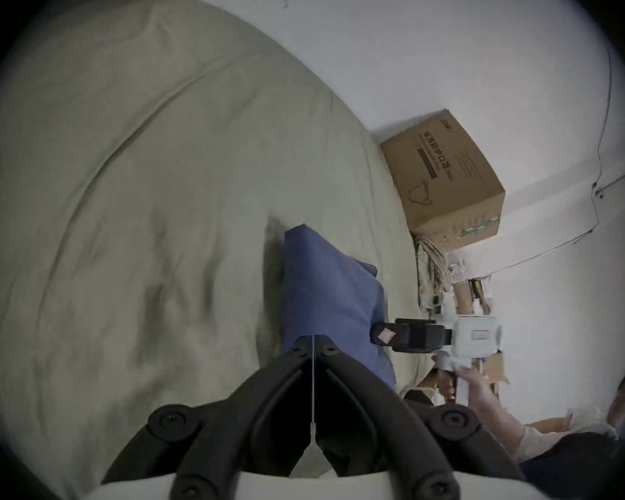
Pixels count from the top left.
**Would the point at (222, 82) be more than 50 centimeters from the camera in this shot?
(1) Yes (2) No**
2

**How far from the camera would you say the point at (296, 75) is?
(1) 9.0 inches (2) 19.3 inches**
2

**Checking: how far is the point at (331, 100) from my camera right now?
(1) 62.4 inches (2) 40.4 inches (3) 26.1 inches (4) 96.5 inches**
3

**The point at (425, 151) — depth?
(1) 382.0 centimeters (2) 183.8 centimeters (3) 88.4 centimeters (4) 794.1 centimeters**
3

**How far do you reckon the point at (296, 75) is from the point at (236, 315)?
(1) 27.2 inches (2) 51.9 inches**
1

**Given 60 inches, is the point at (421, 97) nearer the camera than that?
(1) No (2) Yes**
2

